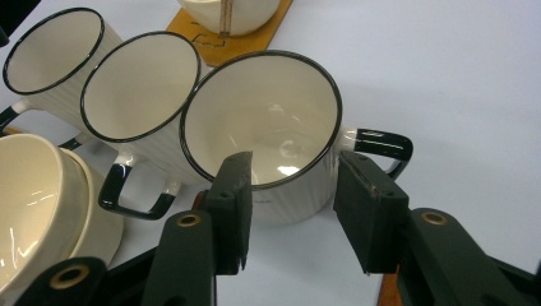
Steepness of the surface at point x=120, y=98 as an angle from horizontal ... 86°
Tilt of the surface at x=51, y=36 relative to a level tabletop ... 84°
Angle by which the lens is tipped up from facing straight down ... 27°
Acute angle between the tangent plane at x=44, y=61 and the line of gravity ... 1°
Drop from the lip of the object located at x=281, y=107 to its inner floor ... 3.5 inches
